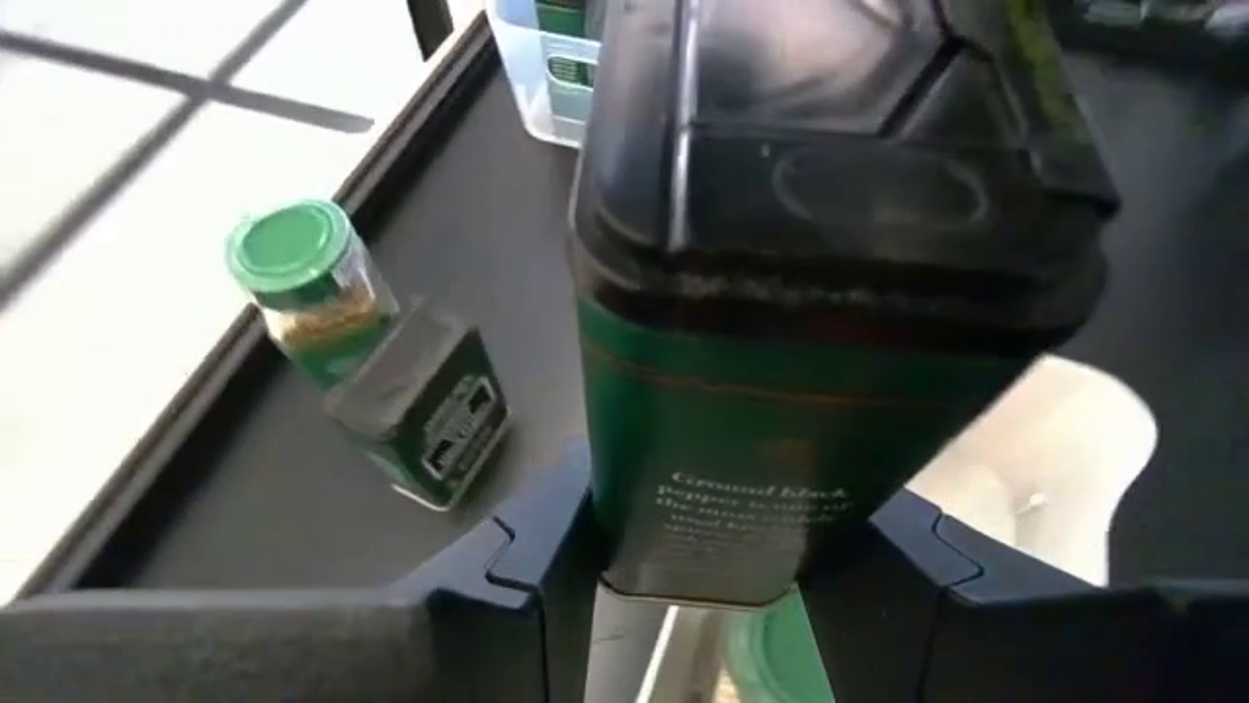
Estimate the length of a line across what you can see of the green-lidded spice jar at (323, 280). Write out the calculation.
Real size ≈ 4.3 cm
Opposite edges: (264, 318), (367, 254)
Apparent size = √((367 − 264)² + (318 − 254)²) = 121 px
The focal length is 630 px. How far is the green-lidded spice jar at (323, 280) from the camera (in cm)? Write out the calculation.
Distance = focal length × real size / apparent size = 630 × 4.3 / 121 = 22.4 cm
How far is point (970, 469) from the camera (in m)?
0.291
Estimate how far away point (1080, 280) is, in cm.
4.1
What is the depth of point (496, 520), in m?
0.073
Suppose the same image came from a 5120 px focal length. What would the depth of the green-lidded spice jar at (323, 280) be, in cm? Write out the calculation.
Distance = focal length × real size / apparent size = 5120 × 4.3 / 121 = 182.0 cm
